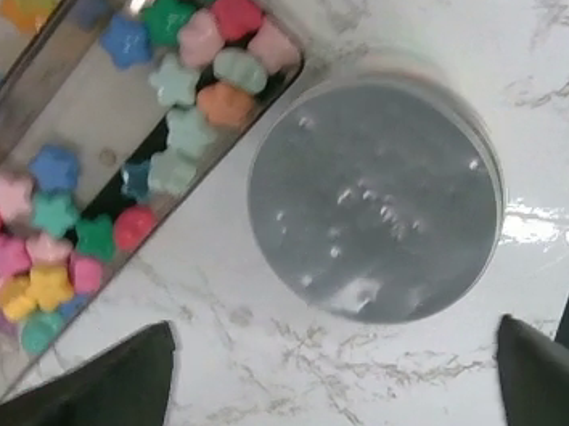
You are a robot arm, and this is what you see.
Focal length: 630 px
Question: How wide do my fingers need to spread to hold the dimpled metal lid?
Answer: Approximately 3 inches

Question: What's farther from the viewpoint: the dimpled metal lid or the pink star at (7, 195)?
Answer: The pink star

